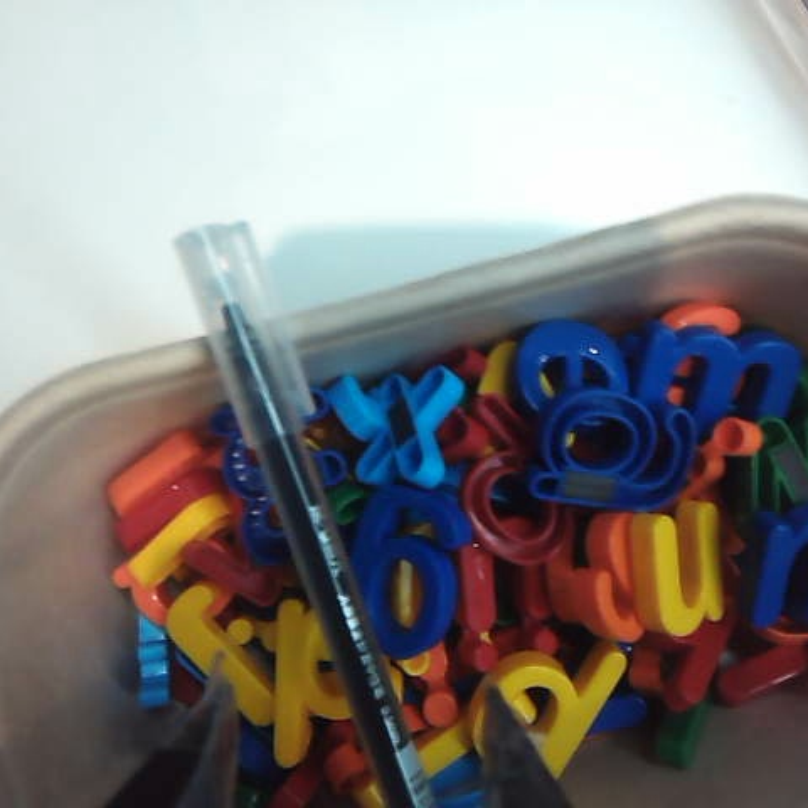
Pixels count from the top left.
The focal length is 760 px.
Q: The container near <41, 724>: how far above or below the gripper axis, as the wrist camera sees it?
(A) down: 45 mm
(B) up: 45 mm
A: A
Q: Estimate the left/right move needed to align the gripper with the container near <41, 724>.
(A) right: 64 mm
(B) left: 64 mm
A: B
